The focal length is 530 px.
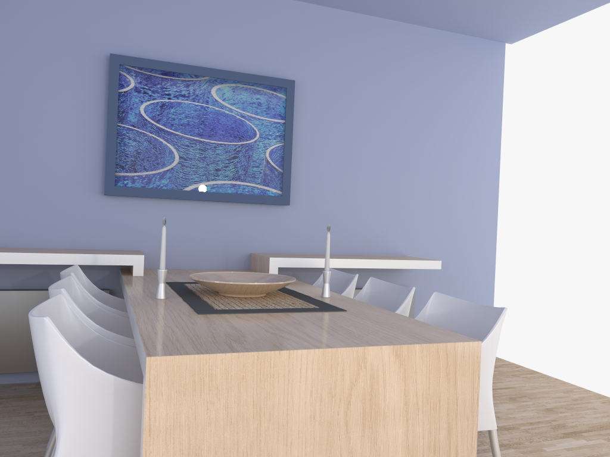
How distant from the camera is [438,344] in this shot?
1587 millimetres

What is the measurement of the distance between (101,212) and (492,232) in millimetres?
3139

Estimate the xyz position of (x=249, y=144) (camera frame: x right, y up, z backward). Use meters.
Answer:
(-0.39, 0.59, -3.70)

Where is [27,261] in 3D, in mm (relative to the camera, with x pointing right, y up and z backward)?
(-1505, -179, -2868)

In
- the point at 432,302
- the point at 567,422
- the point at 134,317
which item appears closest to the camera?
the point at 134,317

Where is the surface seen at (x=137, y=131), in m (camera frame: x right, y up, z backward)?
(-1.08, 0.63, -3.43)

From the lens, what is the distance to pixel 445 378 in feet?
5.24

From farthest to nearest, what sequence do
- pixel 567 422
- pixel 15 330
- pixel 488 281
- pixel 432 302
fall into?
pixel 488 281, pixel 15 330, pixel 567 422, pixel 432 302

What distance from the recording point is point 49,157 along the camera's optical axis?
3312mm

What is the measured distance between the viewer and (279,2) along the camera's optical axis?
151 inches

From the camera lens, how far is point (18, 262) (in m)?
2.85

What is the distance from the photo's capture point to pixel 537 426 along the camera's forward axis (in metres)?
2.91

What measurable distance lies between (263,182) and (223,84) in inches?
28.6

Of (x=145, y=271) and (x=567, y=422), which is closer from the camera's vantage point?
(x=567, y=422)

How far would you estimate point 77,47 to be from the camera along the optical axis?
3.35 m

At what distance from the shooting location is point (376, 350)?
1512 millimetres

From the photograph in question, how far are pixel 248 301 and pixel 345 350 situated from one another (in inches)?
33.0

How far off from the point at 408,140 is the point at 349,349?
302 centimetres

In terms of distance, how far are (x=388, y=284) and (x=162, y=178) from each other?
66.3 inches

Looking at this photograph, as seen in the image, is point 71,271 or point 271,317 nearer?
point 271,317

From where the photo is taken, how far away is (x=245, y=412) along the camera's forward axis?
4.52ft

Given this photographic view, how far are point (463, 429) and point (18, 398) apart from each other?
8.36 feet

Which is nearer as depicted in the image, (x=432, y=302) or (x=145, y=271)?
(x=432, y=302)
